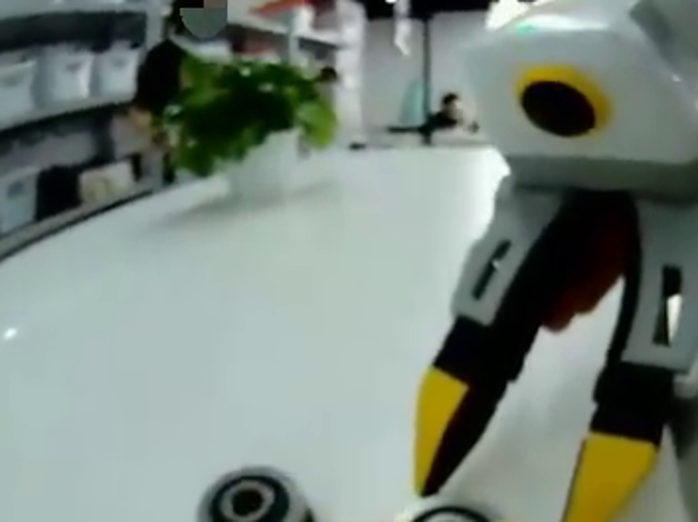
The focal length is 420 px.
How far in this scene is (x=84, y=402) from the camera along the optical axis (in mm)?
230

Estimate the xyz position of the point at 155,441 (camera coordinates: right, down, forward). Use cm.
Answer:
(-10.8, 8.8, 19.2)

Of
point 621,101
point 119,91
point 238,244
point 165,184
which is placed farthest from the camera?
point 165,184

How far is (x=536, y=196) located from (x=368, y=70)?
5.256 m

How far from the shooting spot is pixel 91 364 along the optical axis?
0.276m

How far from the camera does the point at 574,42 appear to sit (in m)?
0.087

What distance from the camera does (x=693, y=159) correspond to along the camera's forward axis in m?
0.089

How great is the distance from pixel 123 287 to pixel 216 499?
370mm

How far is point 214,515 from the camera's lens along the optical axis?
12.5cm

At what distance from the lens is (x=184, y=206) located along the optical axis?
0.887 metres

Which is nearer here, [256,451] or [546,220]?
[546,220]

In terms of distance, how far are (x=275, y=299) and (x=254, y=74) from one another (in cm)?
52.9

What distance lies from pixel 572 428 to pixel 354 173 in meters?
0.964

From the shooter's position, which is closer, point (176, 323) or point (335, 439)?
point (335, 439)

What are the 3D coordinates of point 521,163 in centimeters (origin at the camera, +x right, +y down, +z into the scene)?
(5.8, -3.6, 13.7)

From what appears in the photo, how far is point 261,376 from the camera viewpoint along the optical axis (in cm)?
24.1

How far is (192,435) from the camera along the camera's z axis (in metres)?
0.195

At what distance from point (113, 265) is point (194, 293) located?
238 millimetres

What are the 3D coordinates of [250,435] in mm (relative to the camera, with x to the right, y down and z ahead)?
(-52, 83, 193)

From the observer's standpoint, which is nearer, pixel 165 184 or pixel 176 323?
pixel 176 323

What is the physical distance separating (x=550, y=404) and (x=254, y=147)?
2.195 ft

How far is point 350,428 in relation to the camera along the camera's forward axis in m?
0.191

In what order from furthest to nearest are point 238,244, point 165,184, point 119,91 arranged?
point 165,184, point 119,91, point 238,244
